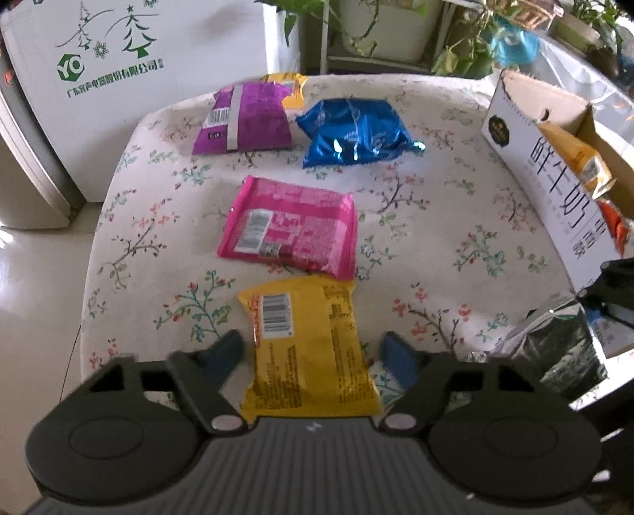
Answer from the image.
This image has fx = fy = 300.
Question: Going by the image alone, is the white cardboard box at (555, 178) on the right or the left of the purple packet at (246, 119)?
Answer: right

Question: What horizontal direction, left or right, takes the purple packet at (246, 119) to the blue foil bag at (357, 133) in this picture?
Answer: right

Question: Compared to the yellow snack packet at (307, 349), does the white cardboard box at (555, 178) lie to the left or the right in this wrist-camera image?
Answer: right

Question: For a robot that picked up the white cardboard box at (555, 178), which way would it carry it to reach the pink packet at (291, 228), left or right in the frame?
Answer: left

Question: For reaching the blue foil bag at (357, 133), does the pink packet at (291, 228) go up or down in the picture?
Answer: up

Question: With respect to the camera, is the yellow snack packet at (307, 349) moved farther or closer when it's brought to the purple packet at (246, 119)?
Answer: farther

